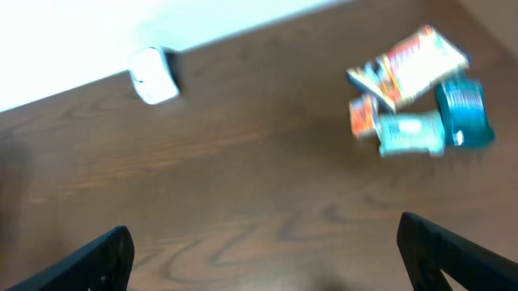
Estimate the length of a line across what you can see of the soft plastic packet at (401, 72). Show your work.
True span ≈ 19.5 cm
Opposite edges: (368, 92), (451, 44)
Span in pixels = √((451 − 368)² + (92 − 44)²) = 96 px
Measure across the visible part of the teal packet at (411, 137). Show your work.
True span ≈ 7.3 cm
Opposite edges: (411, 114), (411, 151)
Span in pixels = 151 − 114 = 37 px
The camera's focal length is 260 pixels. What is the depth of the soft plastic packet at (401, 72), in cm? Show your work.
Distance from the camera = focal length × true span ÷ span in pixels = 260 × 19.5 ÷ 96 = 52.8 cm
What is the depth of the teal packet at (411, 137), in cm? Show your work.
Distance from the camera = focal length × true span ÷ span in pixels = 260 × 7.3 ÷ 37 = 51.3 cm
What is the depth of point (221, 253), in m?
0.493
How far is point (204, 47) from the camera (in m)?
0.738
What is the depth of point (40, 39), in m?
0.628
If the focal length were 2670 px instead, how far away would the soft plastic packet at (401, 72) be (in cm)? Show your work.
Distance from the camera = focal length × true span ÷ span in pixels = 2670 × 19.5 ÷ 96 = 542.3 cm
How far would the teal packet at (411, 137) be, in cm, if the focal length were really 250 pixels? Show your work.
Distance from the camera = focal length × true span ÷ span in pixels = 250 × 7.3 ÷ 37 = 49.3 cm
